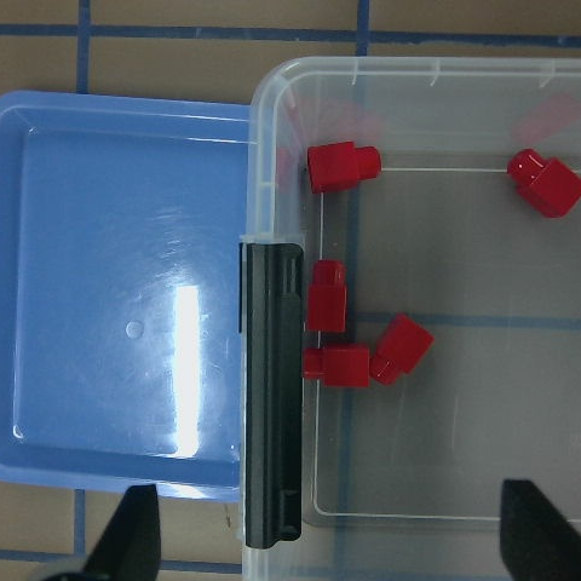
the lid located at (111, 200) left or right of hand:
left
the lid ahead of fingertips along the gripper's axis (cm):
33.3
